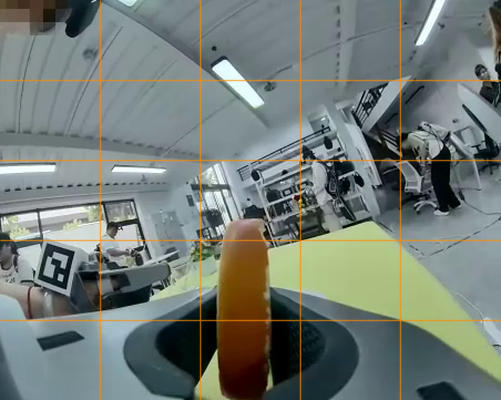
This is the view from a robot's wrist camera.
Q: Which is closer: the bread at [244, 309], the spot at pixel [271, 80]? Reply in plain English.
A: The bread at [244, 309] is the nearer one.
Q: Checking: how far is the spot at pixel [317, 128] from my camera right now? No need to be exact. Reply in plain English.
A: Roughly 549 cm.
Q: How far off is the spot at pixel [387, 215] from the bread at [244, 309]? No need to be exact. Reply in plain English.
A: Close to 370 cm.
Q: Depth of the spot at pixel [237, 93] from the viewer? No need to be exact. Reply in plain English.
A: I'd say 239 cm.
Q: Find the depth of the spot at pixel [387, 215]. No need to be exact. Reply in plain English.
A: Around 269 cm.
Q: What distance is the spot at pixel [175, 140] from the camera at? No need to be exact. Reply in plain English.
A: Maybe 321 cm.
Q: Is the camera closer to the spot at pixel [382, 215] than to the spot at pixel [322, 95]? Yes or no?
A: yes
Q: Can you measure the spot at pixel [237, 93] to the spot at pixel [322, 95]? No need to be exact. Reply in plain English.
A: Estimated: 213 cm.
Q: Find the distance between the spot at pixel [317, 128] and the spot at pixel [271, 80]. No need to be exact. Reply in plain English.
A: That's roughly 364 cm.
